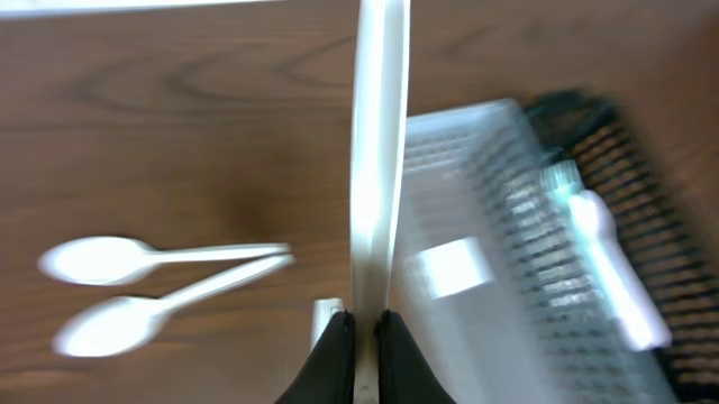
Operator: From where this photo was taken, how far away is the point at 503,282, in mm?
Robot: 345 millimetres or so.
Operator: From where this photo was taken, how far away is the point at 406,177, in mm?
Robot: 367 millimetres or so.
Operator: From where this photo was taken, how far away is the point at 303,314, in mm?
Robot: 304 millimetres or so.
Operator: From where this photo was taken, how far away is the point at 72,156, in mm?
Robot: 311 millimetres or so.
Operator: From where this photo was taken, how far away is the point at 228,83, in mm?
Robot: 369 millimetres or so.
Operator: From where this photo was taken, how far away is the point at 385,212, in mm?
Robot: 87 millimetres or so.
